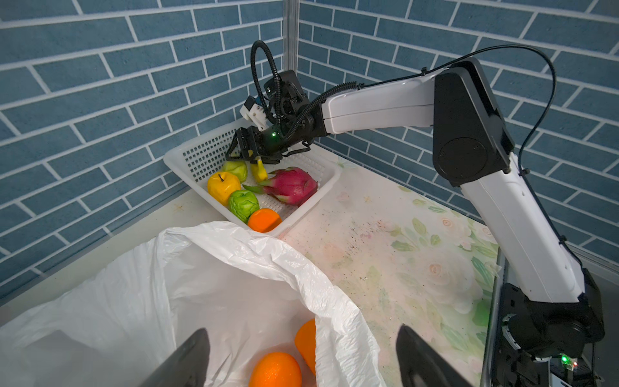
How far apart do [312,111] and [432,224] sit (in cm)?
41.7

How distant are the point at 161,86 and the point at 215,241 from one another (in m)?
0.421

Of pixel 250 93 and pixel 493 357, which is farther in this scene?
pixel 250 93

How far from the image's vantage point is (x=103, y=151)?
425mm

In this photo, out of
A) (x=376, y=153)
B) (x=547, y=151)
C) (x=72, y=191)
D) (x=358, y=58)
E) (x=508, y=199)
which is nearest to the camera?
(x=508, y=199)

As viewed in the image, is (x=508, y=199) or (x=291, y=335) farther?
(x=291, y=335)

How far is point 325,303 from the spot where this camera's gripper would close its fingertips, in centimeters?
16.1

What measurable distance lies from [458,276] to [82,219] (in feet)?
2.627

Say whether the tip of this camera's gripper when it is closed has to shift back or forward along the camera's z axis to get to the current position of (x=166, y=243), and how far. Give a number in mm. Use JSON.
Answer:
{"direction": "forward", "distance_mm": 87}

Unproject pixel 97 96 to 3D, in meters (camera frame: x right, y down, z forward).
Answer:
(-0.359, -0.190, 0.383)

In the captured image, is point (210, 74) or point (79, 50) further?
point (210, 74)

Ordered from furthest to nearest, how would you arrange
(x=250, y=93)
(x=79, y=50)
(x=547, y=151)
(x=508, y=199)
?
(x=250, y=93)
(x=547, y=151)
(x=79, y=50)
(x=508, y=199)

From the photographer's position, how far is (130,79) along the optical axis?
0.409 m

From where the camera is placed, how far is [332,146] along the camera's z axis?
80.1cm

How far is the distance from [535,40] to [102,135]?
0.817 metres

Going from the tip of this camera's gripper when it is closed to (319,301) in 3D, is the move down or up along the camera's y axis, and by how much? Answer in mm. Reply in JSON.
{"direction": "down", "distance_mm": 43}

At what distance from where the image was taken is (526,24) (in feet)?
1.290

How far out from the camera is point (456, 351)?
37.6 centimetres

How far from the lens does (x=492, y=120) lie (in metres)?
0.226

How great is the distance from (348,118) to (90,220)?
0.555 meters

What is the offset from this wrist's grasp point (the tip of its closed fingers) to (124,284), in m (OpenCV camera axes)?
(-0.128, -0.002, 0.063)

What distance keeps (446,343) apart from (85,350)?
48.4cm

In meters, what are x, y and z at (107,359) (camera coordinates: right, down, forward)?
(-0.126, 0.089, 0.140)

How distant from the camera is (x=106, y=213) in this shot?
1.576 ft

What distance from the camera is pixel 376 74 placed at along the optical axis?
58.5 cm

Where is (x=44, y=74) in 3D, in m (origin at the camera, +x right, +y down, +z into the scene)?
(-0.383, -0.193, 0.326)

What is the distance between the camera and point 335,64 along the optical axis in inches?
25.03
